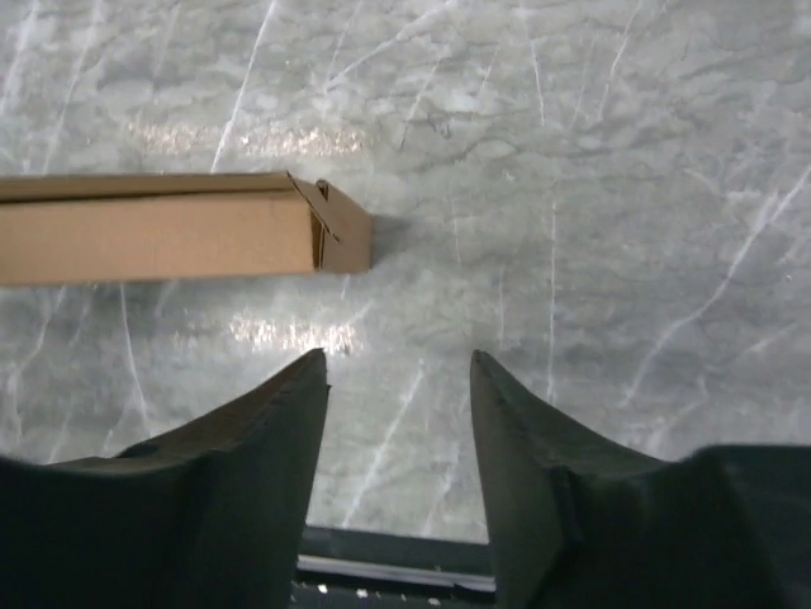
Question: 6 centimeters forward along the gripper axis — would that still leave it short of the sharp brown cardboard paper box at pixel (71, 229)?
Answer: no

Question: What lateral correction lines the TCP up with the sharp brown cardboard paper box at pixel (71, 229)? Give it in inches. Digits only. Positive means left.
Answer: 3.8

